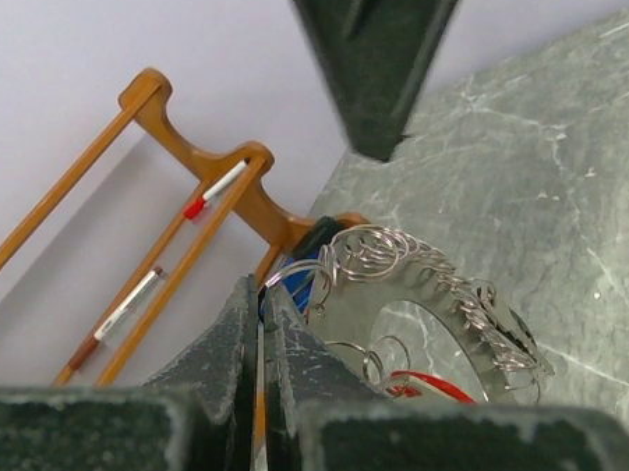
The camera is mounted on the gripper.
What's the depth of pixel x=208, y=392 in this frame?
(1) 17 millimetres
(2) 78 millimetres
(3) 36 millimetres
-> 2
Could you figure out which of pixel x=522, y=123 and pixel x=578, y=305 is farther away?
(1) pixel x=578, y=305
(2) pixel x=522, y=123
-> 2
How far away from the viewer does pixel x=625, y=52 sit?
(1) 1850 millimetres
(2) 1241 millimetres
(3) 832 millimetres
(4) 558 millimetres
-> 4
